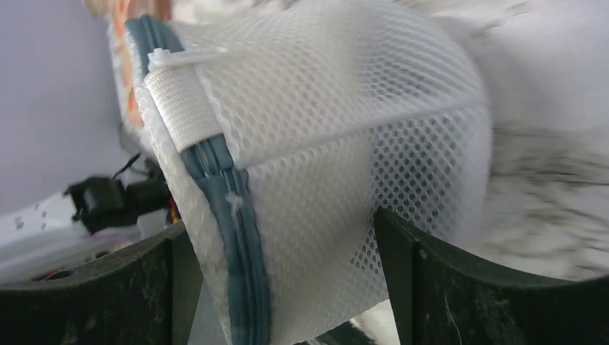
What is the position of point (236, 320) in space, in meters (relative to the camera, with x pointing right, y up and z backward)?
(-0.025, -0.052, -0.111)

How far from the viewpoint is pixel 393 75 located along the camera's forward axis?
0.14 m

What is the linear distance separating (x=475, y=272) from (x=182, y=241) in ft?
0.30

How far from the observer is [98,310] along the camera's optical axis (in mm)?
65

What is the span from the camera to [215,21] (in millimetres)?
341

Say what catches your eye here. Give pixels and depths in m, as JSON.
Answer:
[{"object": "laundry bag", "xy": [345, 144], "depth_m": 0.119}]

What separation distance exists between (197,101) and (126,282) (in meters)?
0.06

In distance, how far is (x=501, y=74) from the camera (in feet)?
0.53

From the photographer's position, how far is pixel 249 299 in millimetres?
110

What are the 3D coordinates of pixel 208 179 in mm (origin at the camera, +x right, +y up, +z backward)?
(-32, -2, -102)

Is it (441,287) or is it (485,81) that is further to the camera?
(485,81)

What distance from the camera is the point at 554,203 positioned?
0.16 metres

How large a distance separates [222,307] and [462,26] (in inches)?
7.21

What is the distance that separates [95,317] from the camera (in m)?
0.06

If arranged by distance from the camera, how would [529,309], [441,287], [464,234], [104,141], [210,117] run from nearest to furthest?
[529,309] → [441,287] → [210,117] → [464,234] → [104,141]

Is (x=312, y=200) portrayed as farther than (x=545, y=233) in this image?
No

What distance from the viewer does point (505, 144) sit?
16.9 centimetres

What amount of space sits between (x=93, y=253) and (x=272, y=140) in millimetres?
815
